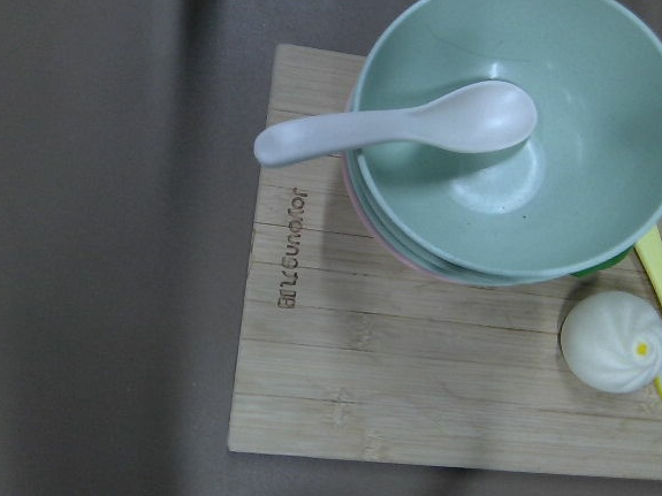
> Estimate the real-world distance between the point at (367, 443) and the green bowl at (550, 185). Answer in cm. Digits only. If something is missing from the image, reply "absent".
17.7
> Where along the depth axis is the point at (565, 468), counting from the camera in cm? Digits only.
33.3
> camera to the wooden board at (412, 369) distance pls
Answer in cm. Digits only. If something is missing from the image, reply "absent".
32.0
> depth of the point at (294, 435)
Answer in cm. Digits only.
30.9
